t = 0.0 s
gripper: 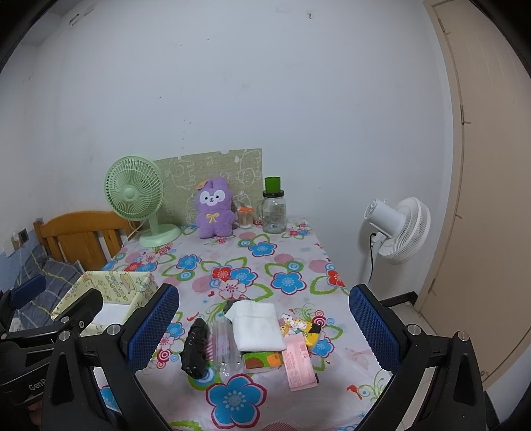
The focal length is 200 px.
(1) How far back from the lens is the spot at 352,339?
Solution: 29.1 cm
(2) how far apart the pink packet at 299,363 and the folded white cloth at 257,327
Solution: 8.4 cm
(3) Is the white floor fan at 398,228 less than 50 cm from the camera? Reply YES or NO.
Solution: NO
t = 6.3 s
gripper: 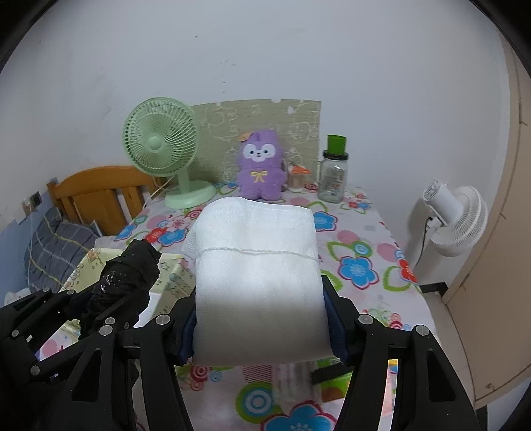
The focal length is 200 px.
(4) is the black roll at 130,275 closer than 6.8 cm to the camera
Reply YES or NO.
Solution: NO
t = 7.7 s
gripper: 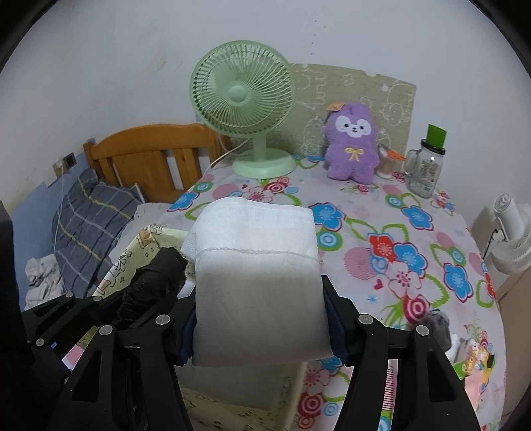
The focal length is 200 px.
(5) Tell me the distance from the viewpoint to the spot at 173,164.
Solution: 74.6 cm
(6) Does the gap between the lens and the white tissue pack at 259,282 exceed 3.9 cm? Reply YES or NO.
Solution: YES
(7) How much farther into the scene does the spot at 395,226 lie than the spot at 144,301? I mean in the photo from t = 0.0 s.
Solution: 38.0 cm
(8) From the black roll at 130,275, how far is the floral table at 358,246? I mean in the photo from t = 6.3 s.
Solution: 40.9 cm
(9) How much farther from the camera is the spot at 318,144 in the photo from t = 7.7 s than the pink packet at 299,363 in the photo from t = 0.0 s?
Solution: 31.6 cm
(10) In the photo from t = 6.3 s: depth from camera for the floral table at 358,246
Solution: 40.2 cm
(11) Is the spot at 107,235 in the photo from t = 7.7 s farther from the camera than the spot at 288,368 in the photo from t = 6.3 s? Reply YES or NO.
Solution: YES
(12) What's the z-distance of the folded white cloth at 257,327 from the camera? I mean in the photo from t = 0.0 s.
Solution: 27.5 cm
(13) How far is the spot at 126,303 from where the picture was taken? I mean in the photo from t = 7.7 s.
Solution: 11.4 cm
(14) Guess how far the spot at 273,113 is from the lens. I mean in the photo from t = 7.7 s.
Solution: 35.9 cm
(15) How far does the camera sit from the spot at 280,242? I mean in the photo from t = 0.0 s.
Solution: 64.2 cm
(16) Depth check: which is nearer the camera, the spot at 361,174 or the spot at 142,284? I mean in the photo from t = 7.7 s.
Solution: the spot at 142,284
